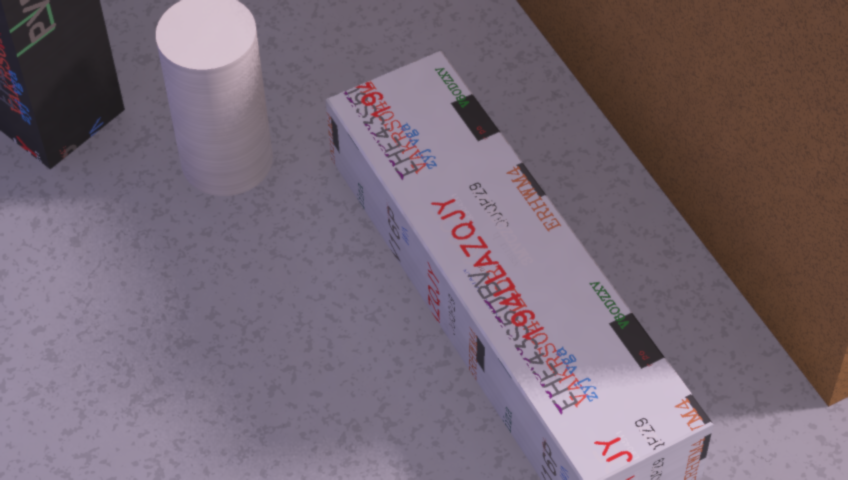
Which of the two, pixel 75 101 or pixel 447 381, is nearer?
pixel 447 381

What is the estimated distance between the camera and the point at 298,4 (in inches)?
29.27

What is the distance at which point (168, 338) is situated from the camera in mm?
654

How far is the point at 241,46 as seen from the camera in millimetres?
637

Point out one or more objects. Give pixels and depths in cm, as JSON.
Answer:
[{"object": "box", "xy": [512, 283], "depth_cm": 62.2}]

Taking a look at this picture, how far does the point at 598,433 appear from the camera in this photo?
588 millimetres

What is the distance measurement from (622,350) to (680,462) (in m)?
0.040

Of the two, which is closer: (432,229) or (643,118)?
(432,229)

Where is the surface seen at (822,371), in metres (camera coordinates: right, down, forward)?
(0.133, 0.044, 0.627)

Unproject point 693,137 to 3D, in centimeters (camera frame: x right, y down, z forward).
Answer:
(9.2, -3.5, 64.4)

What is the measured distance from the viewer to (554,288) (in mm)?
620

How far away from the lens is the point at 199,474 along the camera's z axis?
0.623 metres

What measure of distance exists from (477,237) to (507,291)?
0.078ft

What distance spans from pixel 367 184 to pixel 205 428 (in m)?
0.104

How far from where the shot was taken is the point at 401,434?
24.83 inches

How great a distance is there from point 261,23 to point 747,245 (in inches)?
8.57

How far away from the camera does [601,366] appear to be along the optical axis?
60.3 centimetres

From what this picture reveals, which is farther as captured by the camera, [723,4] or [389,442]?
[389,442]
